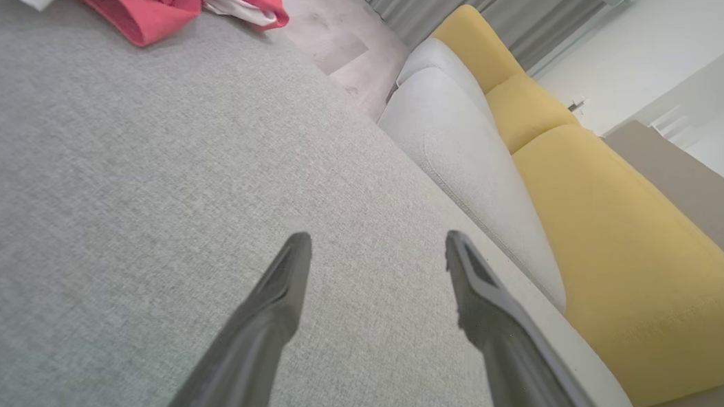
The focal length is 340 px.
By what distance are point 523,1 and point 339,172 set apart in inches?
147.20

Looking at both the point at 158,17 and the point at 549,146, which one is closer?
the point at 158,17

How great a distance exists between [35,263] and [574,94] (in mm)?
2793

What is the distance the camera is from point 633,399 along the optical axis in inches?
29.77

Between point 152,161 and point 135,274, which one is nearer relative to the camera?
point 135,274

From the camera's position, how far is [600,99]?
77.73 inches

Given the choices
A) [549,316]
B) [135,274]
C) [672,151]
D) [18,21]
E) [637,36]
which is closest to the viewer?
[135,274]

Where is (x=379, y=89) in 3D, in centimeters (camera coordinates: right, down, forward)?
(9.7, -62.9, 187.6)

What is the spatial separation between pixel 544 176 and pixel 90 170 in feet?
4.726

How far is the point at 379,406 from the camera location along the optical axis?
7.01 inches

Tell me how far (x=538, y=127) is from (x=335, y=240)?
1.719m

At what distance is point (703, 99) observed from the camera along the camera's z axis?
1528 millimetres

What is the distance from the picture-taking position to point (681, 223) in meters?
0.782

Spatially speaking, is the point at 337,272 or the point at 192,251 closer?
the point at 192,251

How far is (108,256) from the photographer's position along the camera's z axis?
13.7 centimetres

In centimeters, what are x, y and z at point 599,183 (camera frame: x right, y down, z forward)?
(77.4, -6.7, 105.2)

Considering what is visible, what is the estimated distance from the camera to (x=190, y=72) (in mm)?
231

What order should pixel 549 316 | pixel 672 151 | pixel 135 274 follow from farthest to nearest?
pixel 672 151, pixel 549 316, pixel 135 274

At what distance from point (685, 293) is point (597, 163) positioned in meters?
0.616

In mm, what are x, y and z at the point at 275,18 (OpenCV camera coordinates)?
(-86, -184, 340)

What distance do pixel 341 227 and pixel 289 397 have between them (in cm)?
11.5

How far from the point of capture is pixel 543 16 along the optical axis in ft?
10.283

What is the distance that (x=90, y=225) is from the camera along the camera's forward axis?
139 millimetres
